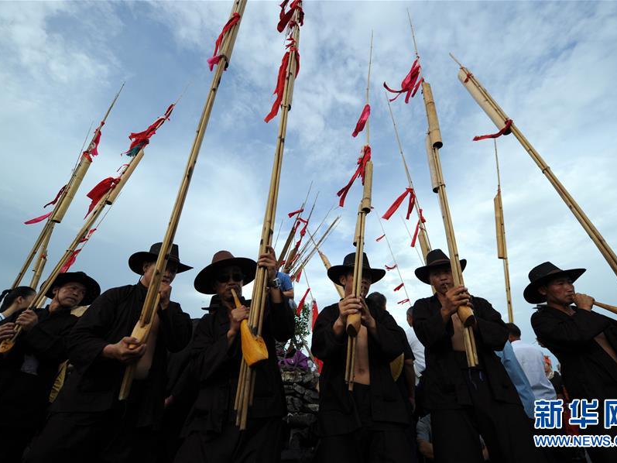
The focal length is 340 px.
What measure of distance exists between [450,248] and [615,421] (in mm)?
2322

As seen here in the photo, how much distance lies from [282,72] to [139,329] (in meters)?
2.93

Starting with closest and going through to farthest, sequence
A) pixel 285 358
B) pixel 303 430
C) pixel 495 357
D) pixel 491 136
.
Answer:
pixel 495 357 < pixel 491 136 < pixel 303 430 < pixel 285 358

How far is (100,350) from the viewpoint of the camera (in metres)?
2.75

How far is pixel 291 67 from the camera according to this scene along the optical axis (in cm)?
355

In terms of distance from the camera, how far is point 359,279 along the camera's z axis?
292cm

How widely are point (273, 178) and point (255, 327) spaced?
4.10 ft

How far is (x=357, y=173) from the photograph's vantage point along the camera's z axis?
4022mm

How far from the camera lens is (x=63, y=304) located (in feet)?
13.7

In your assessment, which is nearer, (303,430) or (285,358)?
(303,430)

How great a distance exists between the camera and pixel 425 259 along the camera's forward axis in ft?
14.0

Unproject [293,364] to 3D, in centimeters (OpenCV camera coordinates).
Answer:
(-30, 277, 704)

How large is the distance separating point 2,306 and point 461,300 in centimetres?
561

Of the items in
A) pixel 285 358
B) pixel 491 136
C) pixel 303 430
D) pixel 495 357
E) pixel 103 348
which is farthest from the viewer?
pixel 285 358

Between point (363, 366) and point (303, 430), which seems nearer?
point (363, 366)

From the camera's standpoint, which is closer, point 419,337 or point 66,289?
point 419,337

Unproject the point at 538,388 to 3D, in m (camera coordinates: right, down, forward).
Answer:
(3.13, 2.14, 4.60)

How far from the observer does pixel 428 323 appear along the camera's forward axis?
3.34 metres

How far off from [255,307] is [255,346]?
12.4 inches

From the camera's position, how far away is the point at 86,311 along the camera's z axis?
125 inches

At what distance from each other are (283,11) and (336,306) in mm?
3604

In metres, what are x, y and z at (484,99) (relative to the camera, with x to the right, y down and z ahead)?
(2.24, -1.68, 4.31)

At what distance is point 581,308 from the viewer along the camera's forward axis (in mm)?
3617
